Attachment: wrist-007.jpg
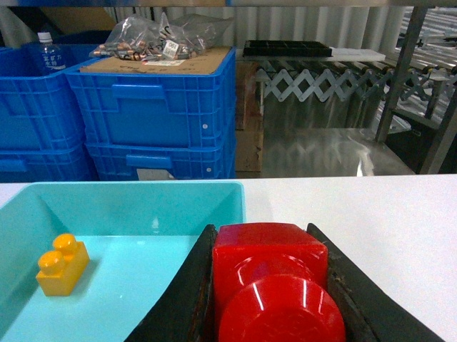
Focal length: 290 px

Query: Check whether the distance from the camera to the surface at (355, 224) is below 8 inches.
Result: no
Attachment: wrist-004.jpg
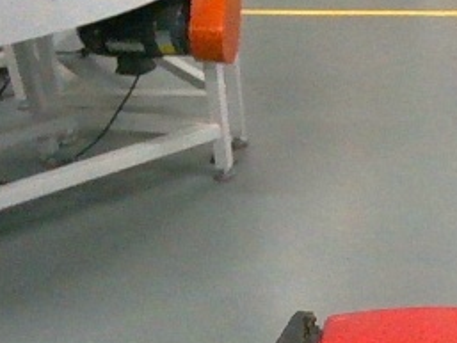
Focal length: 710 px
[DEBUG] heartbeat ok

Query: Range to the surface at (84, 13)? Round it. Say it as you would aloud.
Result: sixty-one inches
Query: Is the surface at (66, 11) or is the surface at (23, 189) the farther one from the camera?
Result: the surface at (23, 189)
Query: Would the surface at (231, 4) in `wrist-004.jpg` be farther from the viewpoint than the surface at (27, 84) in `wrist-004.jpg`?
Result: no
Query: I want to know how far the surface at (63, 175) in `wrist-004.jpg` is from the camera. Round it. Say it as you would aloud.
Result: seventy-five inches
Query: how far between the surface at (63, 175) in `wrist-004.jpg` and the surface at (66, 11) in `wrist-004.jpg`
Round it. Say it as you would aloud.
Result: twenty-one inches
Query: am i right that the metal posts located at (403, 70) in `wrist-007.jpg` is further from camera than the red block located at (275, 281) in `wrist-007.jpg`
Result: yes
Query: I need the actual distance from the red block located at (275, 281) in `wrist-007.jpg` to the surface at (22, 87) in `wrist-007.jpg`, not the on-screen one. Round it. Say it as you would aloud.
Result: twenty-six inches
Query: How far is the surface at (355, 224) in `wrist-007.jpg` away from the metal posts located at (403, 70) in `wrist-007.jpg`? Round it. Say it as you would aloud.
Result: forty inches
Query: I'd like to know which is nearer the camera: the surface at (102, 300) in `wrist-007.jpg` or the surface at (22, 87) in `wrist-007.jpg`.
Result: the surface at (102, 300) in `wrist-007.jpg`
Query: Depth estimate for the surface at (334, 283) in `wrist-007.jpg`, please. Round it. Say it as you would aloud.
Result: three inches
